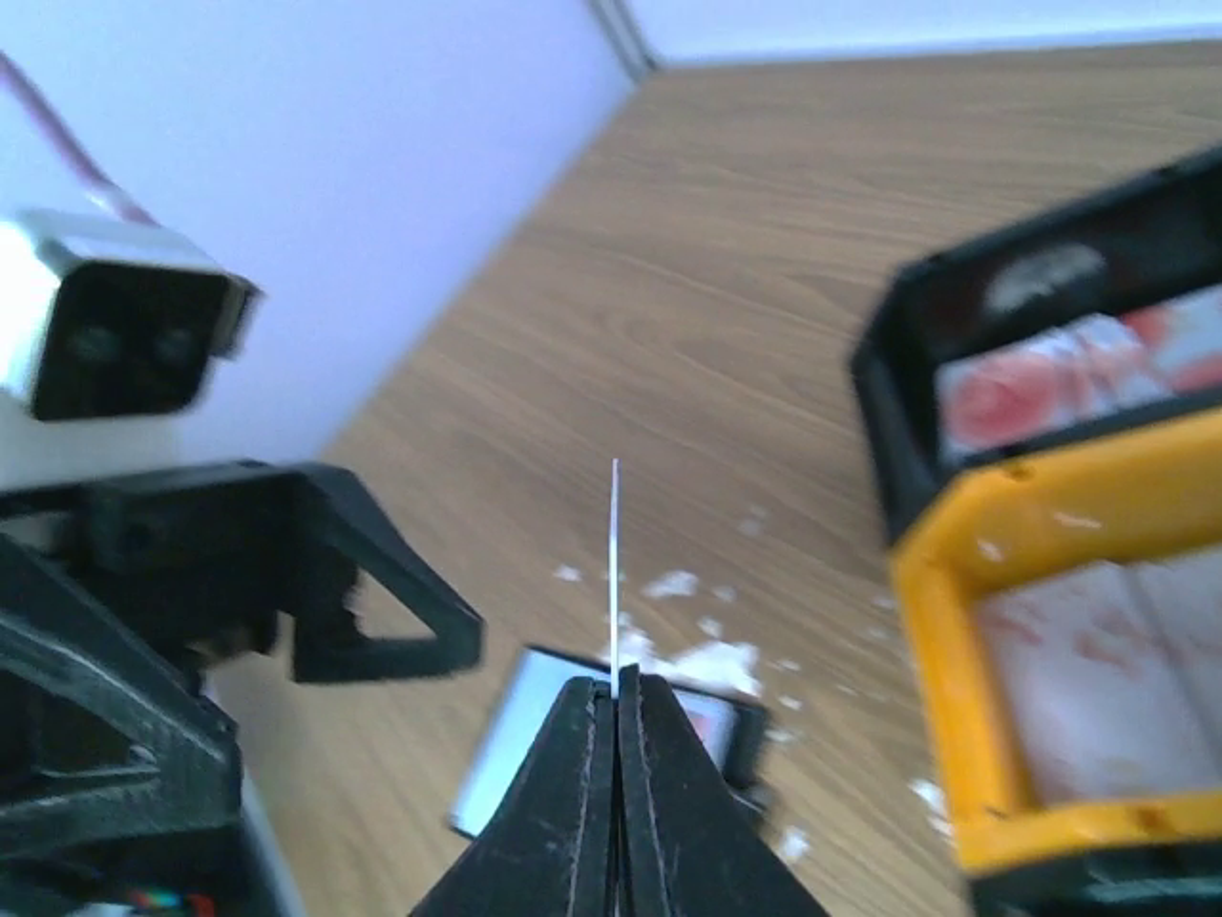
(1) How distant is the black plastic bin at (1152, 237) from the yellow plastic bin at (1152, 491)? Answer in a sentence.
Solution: The actual distance between the yellow plastic bin at (1152, 491) and the black plastic bin at (1152, 237) is close to 130 mm.
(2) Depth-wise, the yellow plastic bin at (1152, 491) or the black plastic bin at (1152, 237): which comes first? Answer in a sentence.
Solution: For the yellow plastic bin at (1152, 491) versus the black plastic bin at (1152, 237), closer to the camera is the yellow plastic bin.
